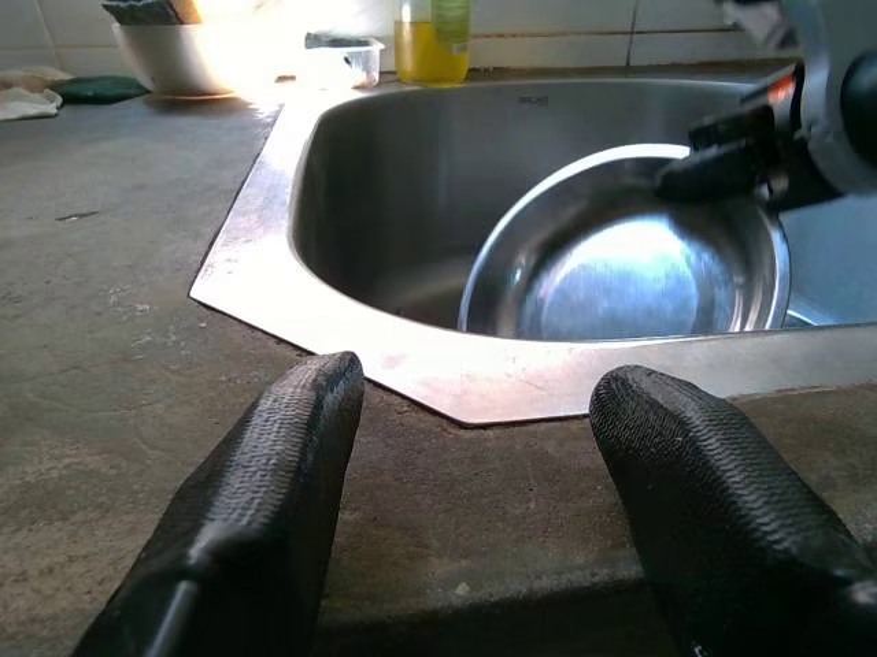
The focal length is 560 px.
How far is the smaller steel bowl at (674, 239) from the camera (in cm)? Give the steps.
Physical size ≈ 13.9 cm
Opposite edges: (484, 246), (784, 236)
Size in the image = √((784 − 484)² + (246 − 236)²) = 300 px
Distance from the camera = focal length × physical size / size in the image = 560 × 13.9 / 300 = 25.9 cm
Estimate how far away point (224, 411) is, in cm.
12.3
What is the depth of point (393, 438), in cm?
11.5
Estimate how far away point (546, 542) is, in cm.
9.4
